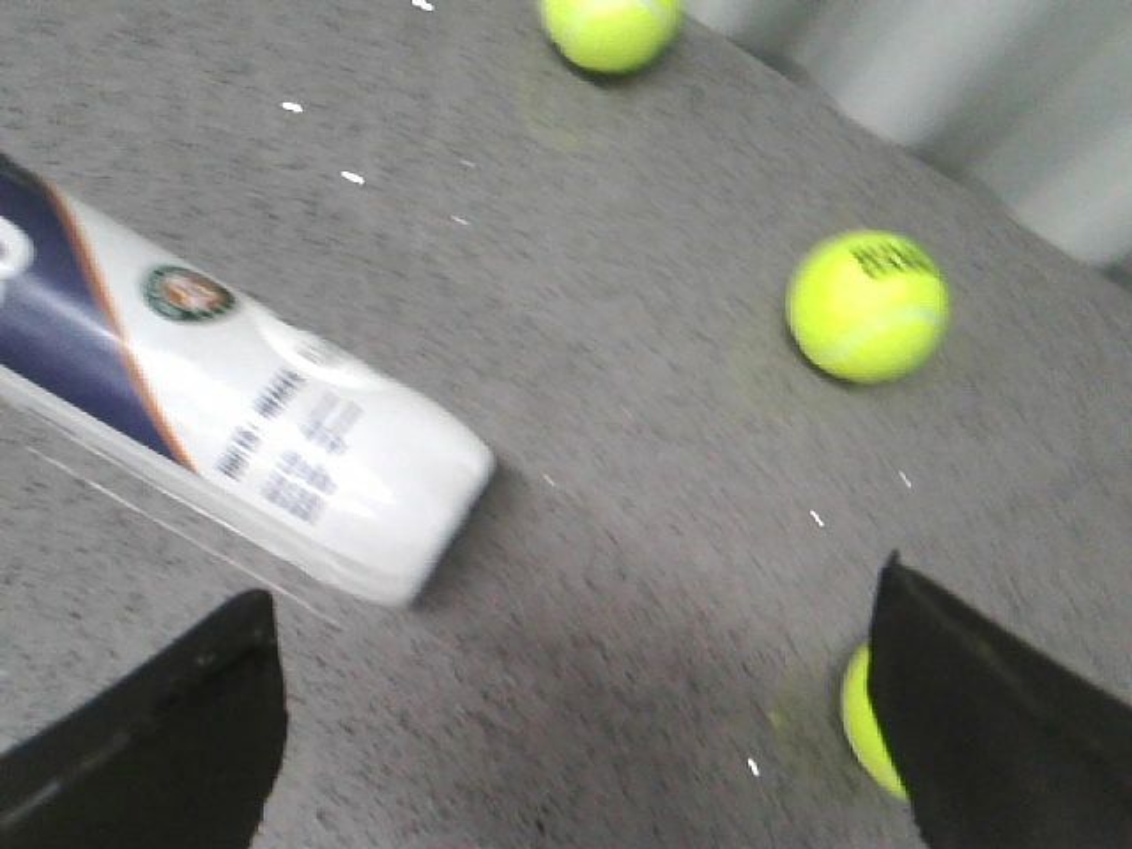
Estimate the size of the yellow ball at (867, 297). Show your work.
True size ≈ 6.9 cm
Opposite edges: (867, 230), (867, 382)
Size in pixels = 382 - 230 = 152 px
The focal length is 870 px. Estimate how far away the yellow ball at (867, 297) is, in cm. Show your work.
Depth = focal length * true size / size in pixels = 870 * 6.9 / 152 = 39.5 cm
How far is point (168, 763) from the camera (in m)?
0.085
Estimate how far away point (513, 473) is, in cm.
36.8
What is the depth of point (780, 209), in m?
0.460
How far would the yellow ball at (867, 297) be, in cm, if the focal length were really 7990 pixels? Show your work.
Depth = focal length * true size / size in pixels = 7990 * 6.9 / 152 = 362.7 cm
